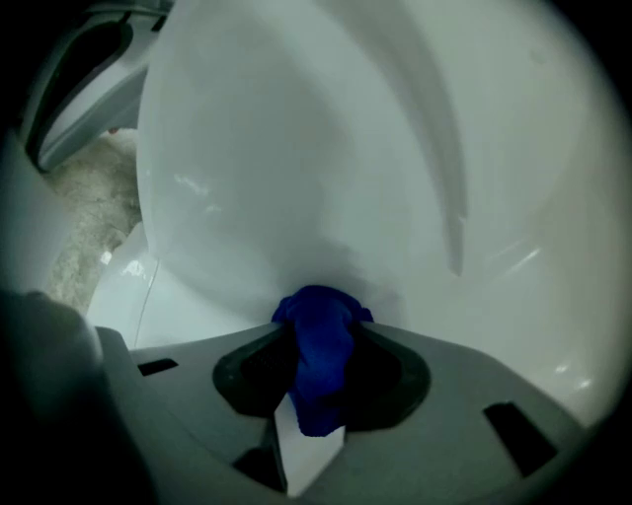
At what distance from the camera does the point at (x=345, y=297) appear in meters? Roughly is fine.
0.10
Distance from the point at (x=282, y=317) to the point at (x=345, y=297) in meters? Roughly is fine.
0.05
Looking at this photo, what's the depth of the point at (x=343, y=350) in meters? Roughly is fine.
0.08
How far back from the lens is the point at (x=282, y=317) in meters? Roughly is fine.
0.11
